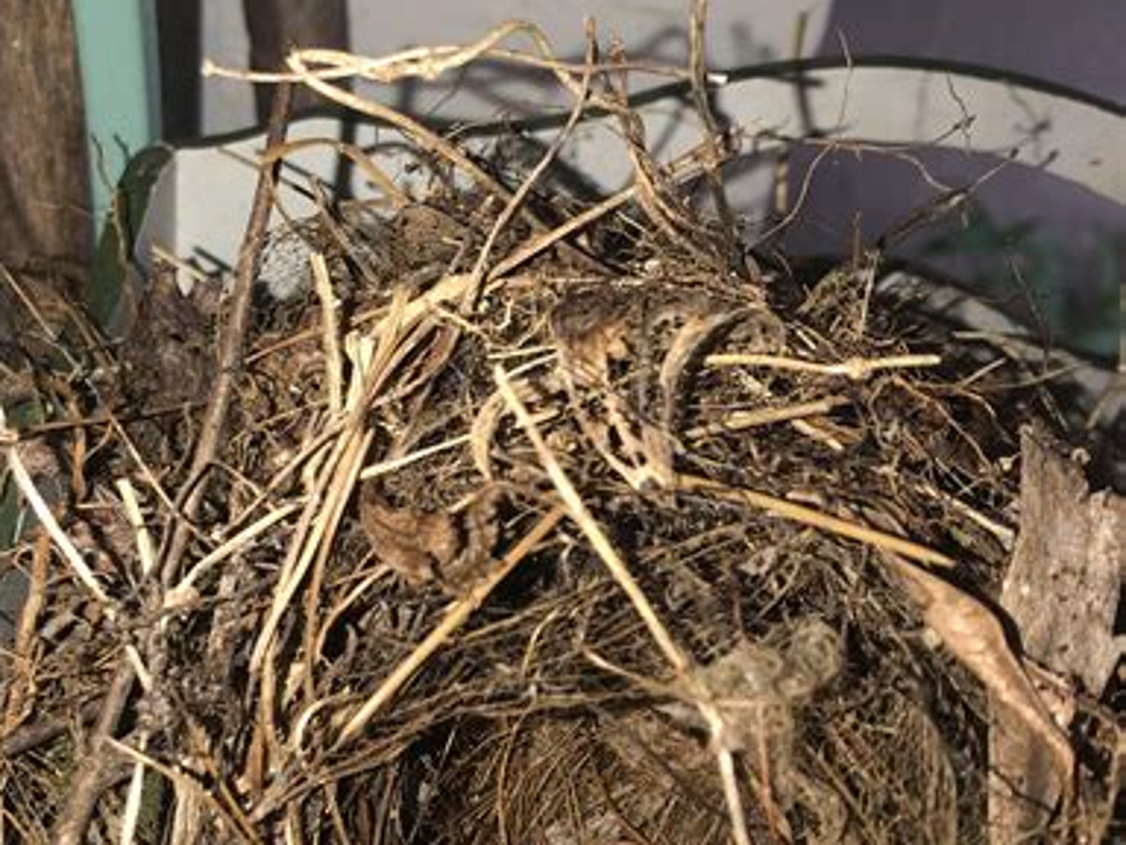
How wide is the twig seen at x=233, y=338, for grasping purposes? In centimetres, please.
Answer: The breadth of the twig seen at x=233, y=338 is about 0.4 centimetres.
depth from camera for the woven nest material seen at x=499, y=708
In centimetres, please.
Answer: The woven nest material seen at x=499, y=708 appears at a camera distance of 39.5 centimetres.
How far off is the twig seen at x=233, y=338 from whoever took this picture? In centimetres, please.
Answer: From where the picture was taken, the twig seen at x=233, y=338 is about 38.3 centimetres away.
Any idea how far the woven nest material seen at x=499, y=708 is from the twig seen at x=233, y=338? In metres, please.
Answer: The straight-line distance between the woven nest material seen at x=499, y=708 and the twig seen at x=233, y=338 is 0.069 metres.
